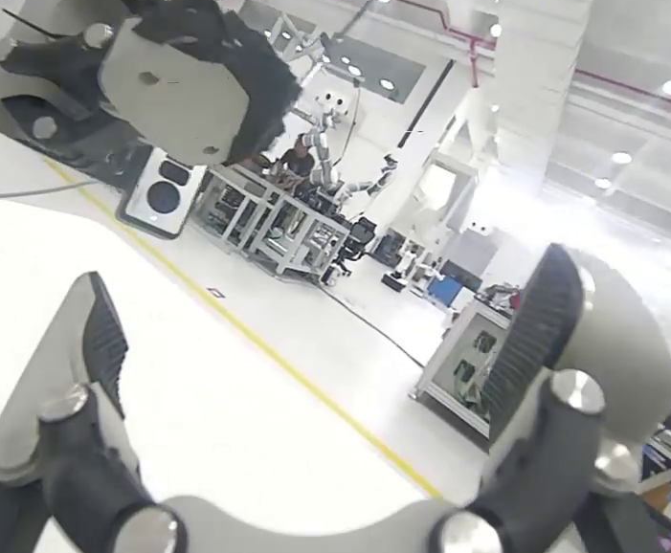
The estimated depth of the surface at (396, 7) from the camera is 257.4 inches.
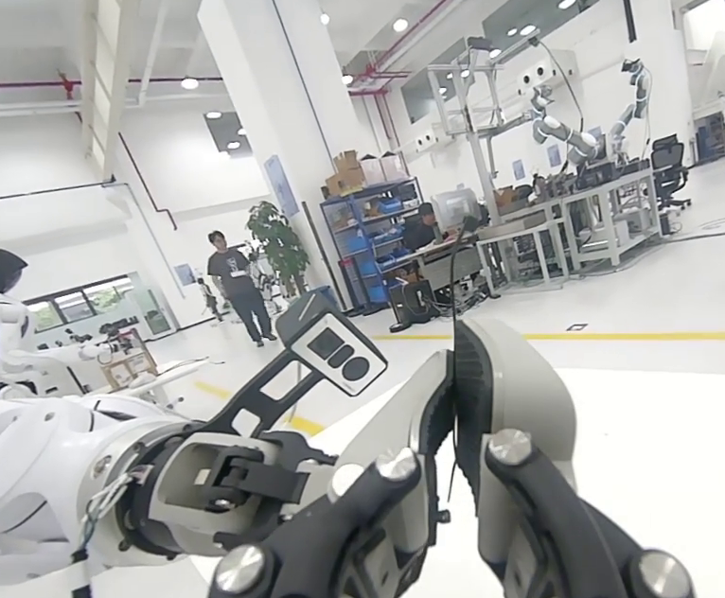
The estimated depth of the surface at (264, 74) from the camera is 190.7 inches.
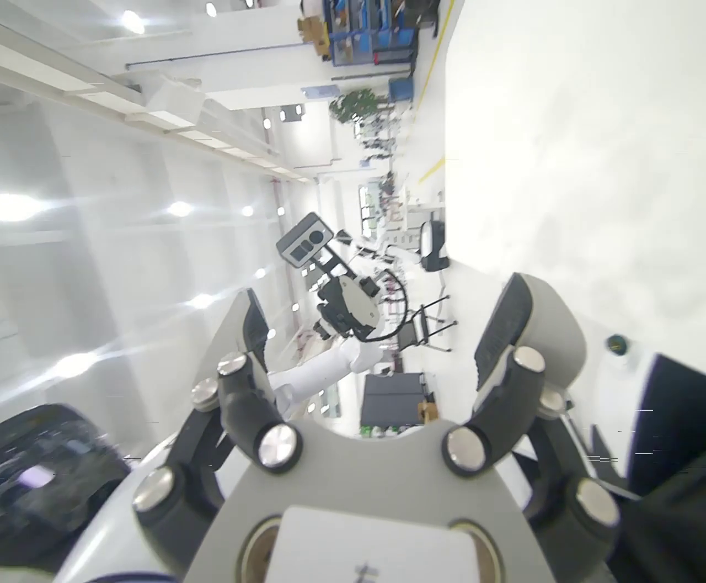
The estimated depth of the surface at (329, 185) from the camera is 256.1 inches.
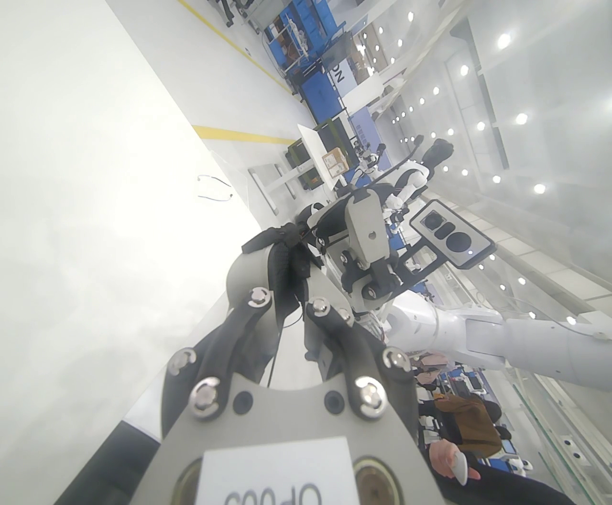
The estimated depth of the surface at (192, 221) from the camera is 13.8 inches.
